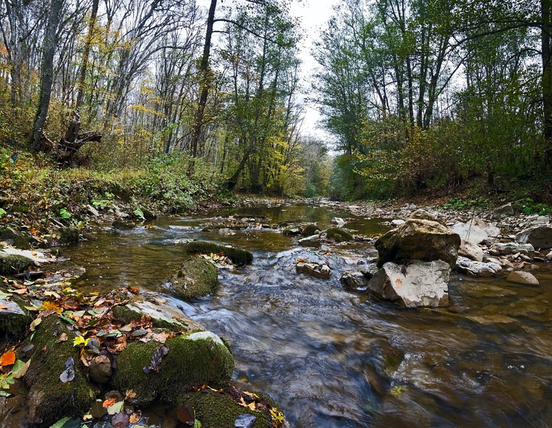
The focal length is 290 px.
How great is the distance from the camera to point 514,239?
6.44 meters

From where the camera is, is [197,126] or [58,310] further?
[197,126]

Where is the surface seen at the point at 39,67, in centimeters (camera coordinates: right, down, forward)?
(-1264, -780, 1551)

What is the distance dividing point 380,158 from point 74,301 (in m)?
18.5

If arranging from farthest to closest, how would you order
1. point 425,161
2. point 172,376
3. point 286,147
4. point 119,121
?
point 286,147
point 119,121
point 425,161
point 172,376

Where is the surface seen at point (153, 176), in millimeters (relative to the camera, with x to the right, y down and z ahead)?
(-4873, -1473, 11562)

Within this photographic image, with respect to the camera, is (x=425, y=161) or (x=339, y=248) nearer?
(x=339, y=248)

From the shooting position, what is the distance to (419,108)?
1792 centimetres

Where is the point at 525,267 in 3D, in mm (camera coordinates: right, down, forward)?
(4304, 931, 5020)

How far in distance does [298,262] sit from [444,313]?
7.97ft

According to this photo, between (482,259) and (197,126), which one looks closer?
(482,259)

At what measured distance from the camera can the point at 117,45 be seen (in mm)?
14828

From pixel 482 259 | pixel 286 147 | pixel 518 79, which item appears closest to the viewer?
pixel 482 259

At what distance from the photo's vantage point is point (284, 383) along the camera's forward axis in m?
2.30

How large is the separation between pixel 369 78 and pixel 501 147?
16.2 metres

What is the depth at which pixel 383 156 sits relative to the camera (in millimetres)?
17391

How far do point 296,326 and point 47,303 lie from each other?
7.64 feet

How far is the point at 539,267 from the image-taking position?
4996mm

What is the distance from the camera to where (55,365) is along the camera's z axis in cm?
167

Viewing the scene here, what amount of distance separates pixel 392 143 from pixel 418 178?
2794 mm

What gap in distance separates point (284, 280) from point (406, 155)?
13771 millimetres

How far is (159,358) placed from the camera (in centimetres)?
186

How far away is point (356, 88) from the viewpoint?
968 inches
